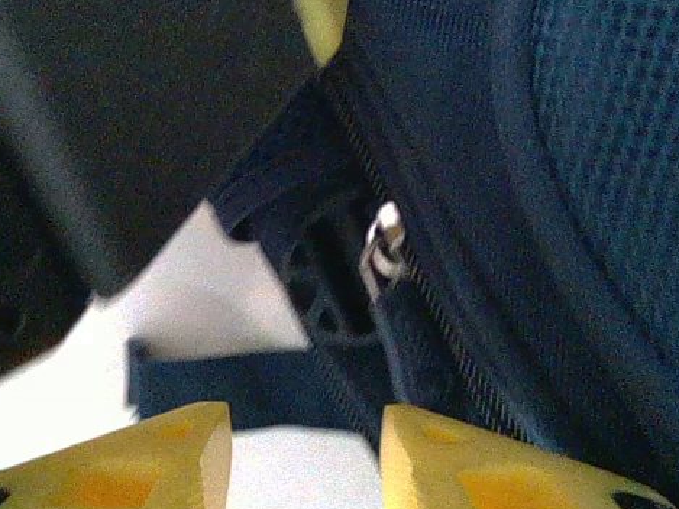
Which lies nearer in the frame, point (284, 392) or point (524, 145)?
point (524, 145)

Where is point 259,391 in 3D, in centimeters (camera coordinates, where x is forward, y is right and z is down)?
(18.0, -2.5, 4.3)

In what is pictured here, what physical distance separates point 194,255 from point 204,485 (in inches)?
5.07

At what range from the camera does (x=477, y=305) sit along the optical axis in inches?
3.66

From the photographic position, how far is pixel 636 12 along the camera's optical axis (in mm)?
73

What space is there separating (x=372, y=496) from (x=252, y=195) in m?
0.095

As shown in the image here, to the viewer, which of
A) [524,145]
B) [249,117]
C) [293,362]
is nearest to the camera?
[249,117]

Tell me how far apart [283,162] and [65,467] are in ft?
0.255

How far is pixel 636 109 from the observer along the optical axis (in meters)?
0.074

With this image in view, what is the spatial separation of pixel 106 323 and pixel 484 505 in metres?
0.174

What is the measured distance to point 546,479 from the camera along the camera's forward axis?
2.80 inches

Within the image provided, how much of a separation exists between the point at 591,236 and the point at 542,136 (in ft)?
0.051

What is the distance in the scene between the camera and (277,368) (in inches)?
7.07

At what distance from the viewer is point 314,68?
0.066m

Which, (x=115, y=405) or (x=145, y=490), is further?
(x=115, y=405)

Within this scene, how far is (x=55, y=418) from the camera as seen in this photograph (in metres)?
0.222

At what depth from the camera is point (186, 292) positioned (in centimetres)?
19.6

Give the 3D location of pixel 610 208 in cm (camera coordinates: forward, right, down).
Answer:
(7.7, 3.5, -0.6)

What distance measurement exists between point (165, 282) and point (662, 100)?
16.6cm

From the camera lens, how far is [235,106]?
0.197 ft

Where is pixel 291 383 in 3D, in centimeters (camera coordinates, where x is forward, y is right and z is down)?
(17.7, -1.5, 4.0)

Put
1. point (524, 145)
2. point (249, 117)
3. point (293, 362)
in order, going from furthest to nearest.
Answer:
point (293, 362) → point (524, 145) → point (249, 117)

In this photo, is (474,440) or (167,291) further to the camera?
(167,291)
